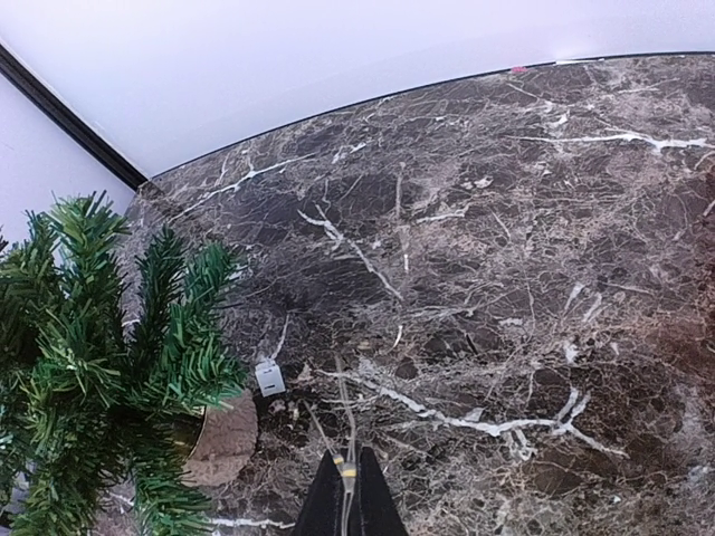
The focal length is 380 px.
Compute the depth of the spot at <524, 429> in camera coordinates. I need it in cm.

20.6 centimeters.

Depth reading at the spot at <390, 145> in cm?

39.3 centimeters.

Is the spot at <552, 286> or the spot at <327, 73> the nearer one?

The spot at <552, 286>.

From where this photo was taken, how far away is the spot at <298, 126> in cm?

50.0 centimeters.

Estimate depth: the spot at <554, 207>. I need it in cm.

27.0 centimeters.

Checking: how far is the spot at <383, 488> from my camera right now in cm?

7.0 centimeters.

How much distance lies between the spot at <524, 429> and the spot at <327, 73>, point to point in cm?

46.5 centimeters.

